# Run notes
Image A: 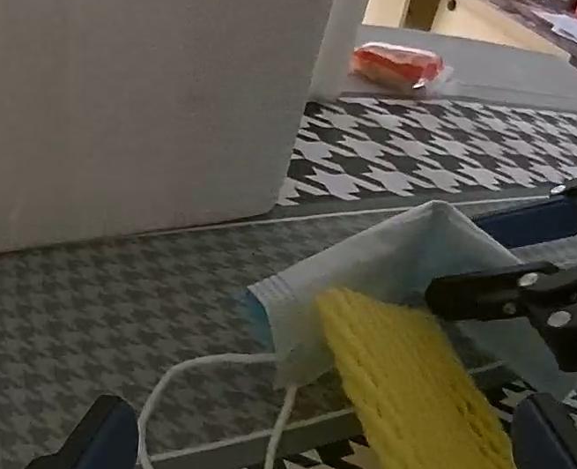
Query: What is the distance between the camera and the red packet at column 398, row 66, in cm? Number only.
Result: 41.5
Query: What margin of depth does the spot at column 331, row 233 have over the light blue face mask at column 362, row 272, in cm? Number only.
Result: 7.6
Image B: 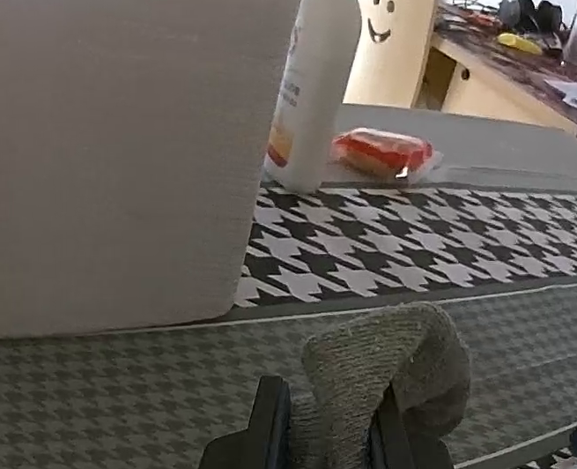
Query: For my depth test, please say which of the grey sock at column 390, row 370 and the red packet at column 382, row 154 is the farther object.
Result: red packet
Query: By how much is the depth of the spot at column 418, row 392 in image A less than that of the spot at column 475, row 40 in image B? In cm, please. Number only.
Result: 89.0
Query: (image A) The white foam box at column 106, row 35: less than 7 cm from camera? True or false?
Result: false
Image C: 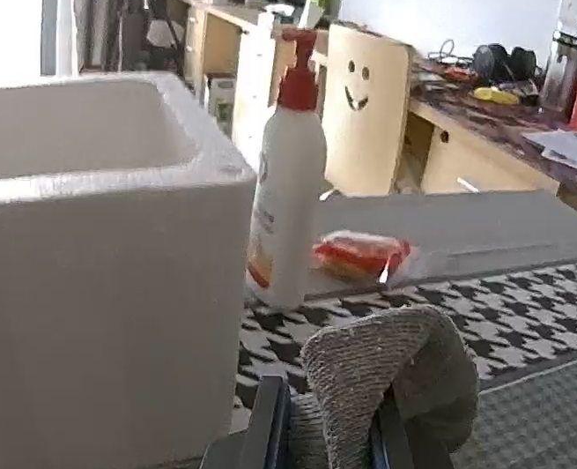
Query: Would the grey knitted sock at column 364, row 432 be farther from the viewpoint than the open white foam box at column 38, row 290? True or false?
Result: false
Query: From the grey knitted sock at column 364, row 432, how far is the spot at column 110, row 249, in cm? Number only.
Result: 12.2
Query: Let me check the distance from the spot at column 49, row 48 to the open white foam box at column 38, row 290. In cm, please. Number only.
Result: 373.2
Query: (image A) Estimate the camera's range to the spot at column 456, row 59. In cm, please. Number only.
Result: 51.9
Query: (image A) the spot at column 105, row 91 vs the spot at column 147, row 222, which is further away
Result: spot at column 147, row 222
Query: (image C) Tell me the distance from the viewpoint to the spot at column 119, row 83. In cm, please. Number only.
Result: 30.8
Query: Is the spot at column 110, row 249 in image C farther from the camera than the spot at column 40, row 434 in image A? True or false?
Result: true
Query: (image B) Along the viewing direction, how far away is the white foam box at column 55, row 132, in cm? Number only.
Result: 17.5
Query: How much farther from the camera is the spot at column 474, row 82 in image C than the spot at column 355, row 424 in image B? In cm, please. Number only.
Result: 122.3
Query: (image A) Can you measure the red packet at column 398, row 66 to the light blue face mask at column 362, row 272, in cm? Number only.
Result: 28.0
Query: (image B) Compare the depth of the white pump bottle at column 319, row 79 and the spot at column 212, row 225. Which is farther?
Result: white pump bottle at column 319, row 79
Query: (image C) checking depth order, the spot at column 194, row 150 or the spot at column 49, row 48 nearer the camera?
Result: spot at column 194, row 150
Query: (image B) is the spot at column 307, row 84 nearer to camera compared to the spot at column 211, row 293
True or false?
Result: false
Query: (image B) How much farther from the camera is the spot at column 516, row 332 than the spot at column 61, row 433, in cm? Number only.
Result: 10.6
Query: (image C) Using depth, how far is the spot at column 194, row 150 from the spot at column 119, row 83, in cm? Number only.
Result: 11.8
